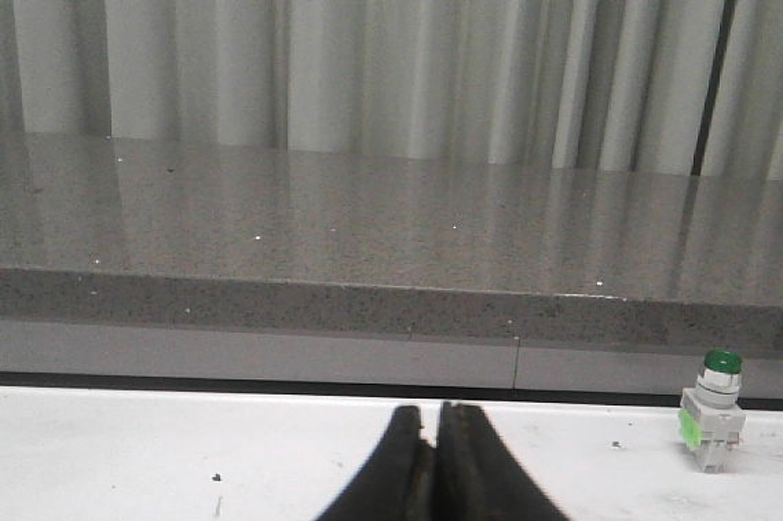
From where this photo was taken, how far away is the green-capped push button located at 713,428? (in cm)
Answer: 45.7 centimeters.
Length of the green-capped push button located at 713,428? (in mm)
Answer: 85 millimeters.
